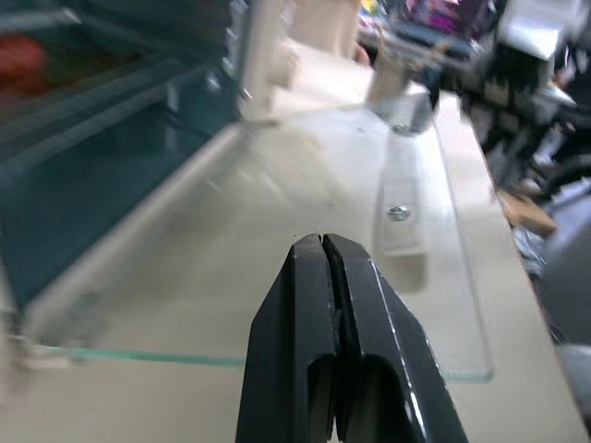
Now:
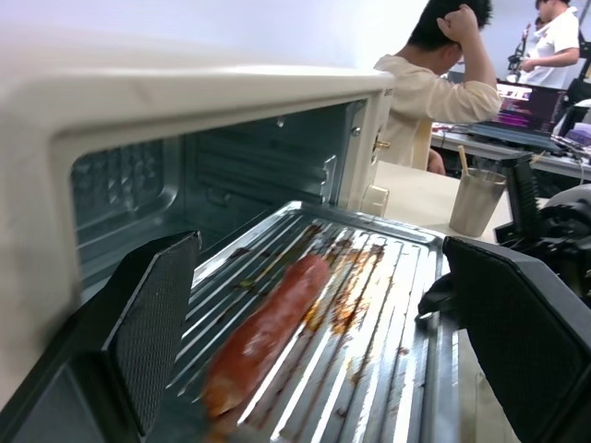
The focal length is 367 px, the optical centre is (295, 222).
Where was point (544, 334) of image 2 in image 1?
on the gripper
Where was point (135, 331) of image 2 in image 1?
on the gripper
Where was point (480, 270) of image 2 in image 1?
on the gripper
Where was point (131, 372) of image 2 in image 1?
on the gripper
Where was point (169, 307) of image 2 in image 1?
on the gripper
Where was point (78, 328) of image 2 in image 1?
on the gripper
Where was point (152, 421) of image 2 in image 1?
on the gripper
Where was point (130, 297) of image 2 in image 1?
on the gripper
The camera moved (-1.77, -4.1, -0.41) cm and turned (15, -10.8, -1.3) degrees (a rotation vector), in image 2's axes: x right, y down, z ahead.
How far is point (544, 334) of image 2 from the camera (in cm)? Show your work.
Match in image 1: it moves with the camera, so can't triangulate
Depth by eye ≈ 6.3 cm
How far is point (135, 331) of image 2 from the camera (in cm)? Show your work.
Match in image 1: it moves with the camera, so can't triangulate
Depth by eye ≈ 6.4 cm
